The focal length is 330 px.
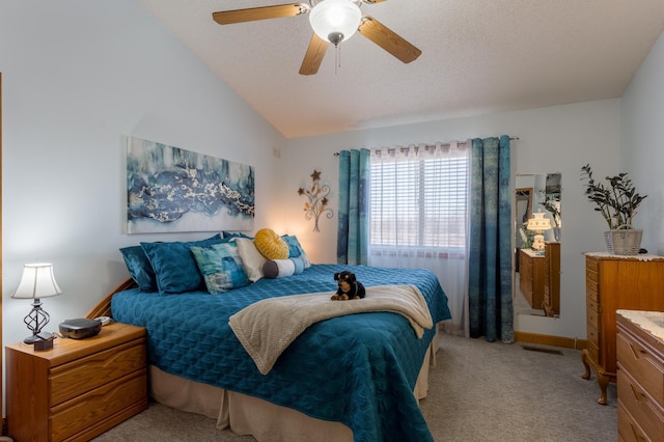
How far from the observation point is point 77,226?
232cm

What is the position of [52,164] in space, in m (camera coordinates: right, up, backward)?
(-1.88, 0.38, -2.19)

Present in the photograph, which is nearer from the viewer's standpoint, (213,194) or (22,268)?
(22,268)

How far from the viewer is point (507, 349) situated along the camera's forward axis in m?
3.30

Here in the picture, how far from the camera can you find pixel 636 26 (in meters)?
2.34

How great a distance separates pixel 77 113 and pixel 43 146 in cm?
34

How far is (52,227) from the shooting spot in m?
2.18

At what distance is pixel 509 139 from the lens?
3535 millimetres

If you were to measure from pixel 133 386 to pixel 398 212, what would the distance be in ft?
10.2

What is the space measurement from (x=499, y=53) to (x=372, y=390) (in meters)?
2.83

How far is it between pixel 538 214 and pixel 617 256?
128 centimetres

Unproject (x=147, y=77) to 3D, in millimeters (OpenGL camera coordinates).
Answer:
(-1594, 1243, -2814)

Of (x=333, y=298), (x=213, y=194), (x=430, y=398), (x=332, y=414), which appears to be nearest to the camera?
(x=332, y=414)

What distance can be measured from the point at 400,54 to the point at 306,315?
64.1 inches

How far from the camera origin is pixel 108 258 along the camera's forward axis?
2.51 m

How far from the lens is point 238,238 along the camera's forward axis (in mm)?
3047

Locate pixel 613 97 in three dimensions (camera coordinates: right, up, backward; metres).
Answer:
(2.77, 1.22, -3.20)

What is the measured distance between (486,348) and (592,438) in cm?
142

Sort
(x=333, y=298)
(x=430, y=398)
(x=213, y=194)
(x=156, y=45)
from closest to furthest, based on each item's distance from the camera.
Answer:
(x=333, y=298) < (x=430, y=398) < (x=156, y=45) < (x=213, y=194)

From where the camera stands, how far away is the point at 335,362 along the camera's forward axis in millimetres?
1522

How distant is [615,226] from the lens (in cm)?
248

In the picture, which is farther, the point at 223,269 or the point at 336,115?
the point at 336,115

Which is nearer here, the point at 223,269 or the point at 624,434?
the point at 624,434
